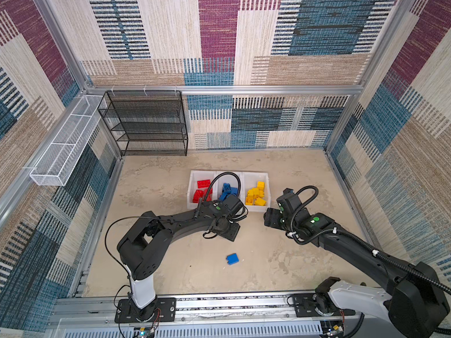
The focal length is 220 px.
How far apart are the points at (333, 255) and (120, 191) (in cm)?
99.2
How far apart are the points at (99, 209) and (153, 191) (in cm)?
27.1
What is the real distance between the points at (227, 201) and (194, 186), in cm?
37.2
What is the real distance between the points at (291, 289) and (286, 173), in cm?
54.8
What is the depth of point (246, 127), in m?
1.16
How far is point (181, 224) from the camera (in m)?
0.54
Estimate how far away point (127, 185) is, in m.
1.10
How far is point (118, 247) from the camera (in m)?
0.50
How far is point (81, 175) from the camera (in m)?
0.92
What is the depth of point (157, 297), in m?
0.66
